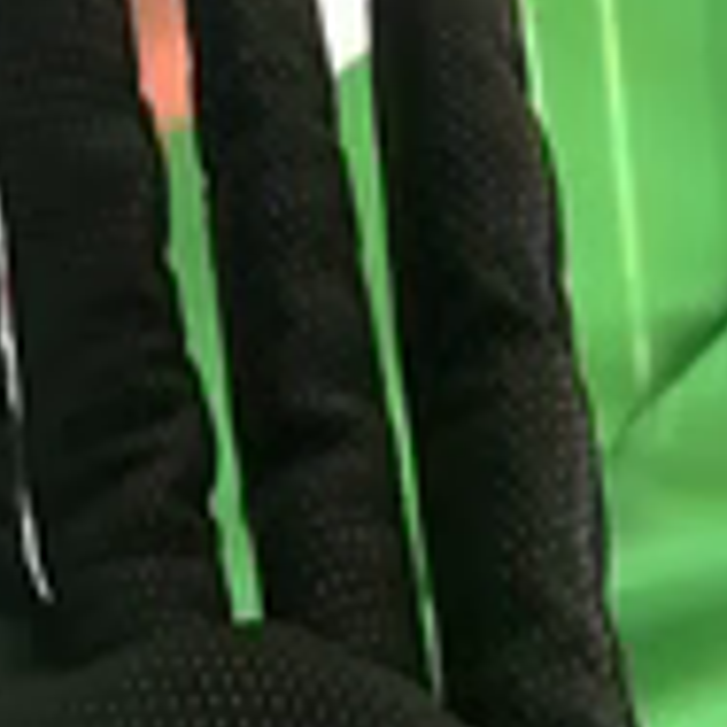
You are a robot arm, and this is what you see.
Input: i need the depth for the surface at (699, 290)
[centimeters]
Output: 132.7
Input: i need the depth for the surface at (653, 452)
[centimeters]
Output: 134.8
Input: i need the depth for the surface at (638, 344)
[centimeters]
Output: 133.2
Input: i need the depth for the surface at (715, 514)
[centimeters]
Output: 135.9
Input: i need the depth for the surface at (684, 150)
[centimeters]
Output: 130.8
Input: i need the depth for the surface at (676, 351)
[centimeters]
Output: 133.4
